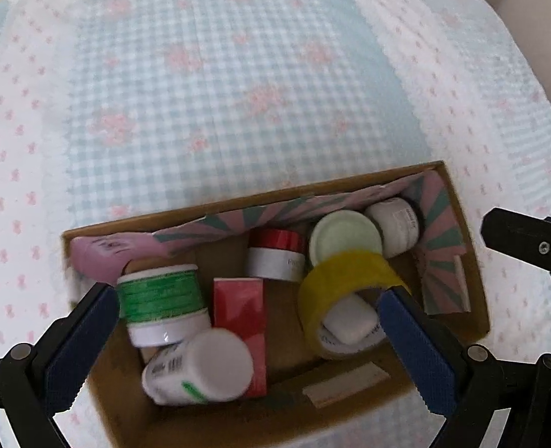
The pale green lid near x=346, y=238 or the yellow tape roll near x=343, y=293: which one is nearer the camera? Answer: The yellow tape roll is the nearer one.
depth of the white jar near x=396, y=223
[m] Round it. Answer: It's 0.27m away.
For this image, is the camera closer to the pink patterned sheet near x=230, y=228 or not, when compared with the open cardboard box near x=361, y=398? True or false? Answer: false
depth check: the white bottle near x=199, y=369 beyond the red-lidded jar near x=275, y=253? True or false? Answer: false
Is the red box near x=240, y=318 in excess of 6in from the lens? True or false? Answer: true
